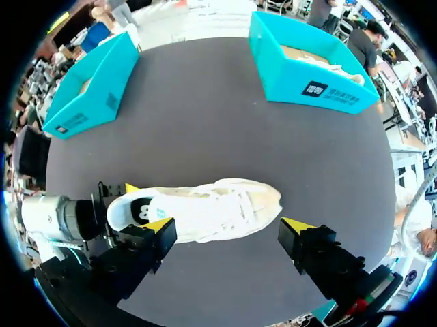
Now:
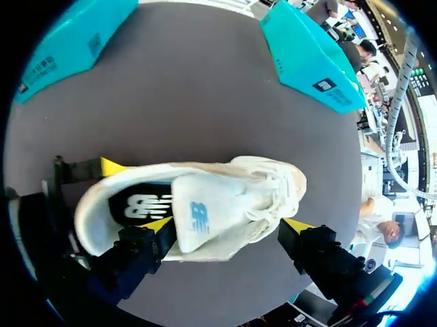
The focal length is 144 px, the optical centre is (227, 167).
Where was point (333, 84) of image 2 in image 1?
[323, 85]
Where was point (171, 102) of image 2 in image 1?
[170, 141]
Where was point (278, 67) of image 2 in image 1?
[265, 85]
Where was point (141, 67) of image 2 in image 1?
[149, 115]
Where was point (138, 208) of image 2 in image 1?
[147, 213]
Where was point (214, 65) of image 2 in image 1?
[202, 103]
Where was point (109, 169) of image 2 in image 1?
[129, 189]
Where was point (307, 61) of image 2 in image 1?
[280, 72]
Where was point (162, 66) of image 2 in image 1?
[162, 113]
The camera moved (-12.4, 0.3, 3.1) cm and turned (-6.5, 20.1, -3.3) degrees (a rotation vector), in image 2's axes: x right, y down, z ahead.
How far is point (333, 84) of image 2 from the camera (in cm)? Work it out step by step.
Same point in image 1: (323, 85)
Lens distortion: too large to triangulate
Depth ≈ 24.0 cm
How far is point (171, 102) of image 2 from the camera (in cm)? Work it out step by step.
Same point in image 1: (170, 141)
Lens distortion: too large to triangulate
Depth ≈ 19.0 cm
